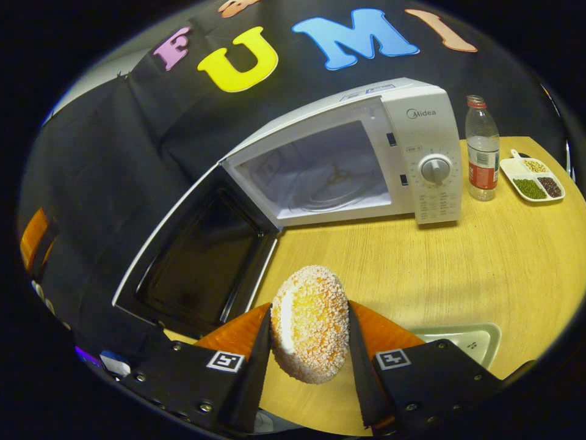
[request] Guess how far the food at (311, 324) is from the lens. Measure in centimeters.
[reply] I'd estimate 10.1 cm.
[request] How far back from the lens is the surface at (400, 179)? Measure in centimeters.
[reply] About 25.8 cm from the camera.
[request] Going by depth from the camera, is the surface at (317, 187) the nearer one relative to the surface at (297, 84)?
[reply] Yes
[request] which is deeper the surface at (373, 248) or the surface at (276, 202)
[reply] The surface at (276, 202), it's more distant.
